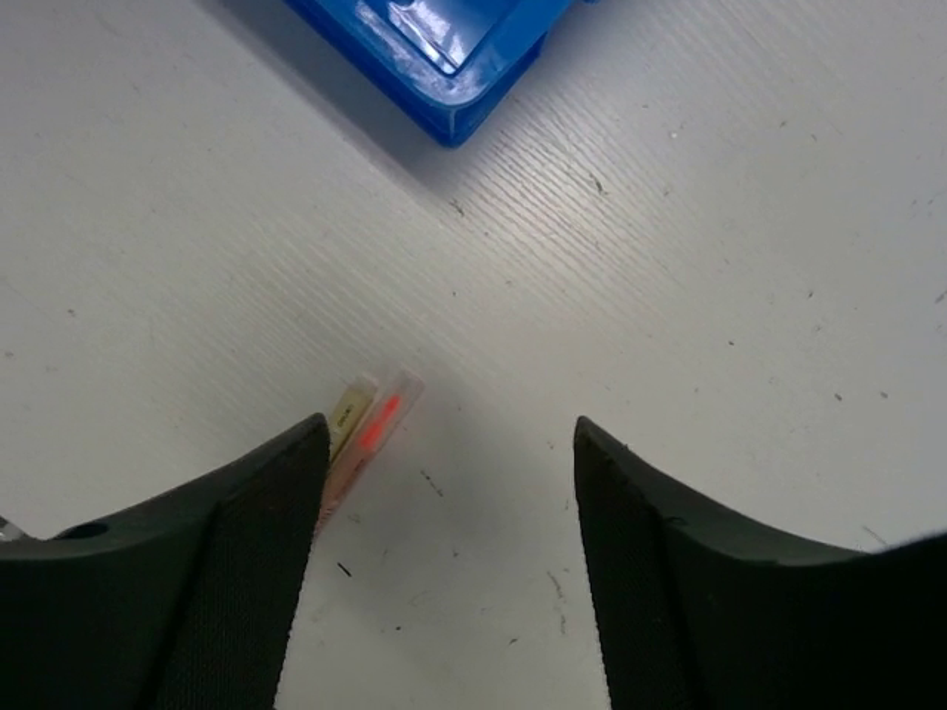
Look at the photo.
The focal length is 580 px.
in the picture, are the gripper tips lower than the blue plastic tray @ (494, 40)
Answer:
yep
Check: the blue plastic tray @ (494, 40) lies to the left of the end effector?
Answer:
nope
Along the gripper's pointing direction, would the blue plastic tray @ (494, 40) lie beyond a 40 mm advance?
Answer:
yep
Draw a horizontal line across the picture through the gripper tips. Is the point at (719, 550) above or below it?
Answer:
below
